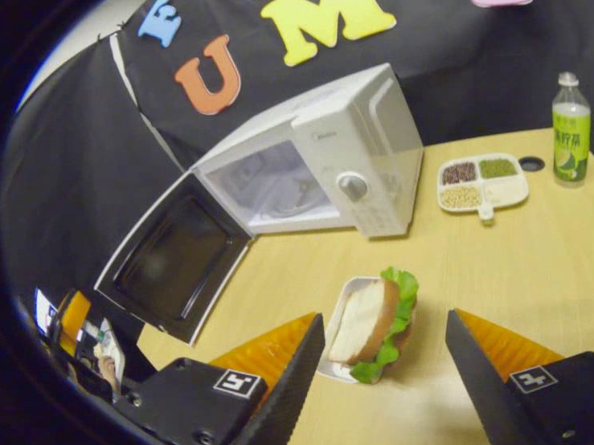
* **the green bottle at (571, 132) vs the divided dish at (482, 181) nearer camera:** the green bottle
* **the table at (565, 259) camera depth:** 18.2 centimetres
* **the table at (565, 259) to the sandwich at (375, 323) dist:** 26.4 centimetres
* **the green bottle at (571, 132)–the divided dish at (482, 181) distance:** 19.5 centimetres
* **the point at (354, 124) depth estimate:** 27.6 centimetres
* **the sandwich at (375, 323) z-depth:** 18.0 centimetres
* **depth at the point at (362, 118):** 29.5 centimetres
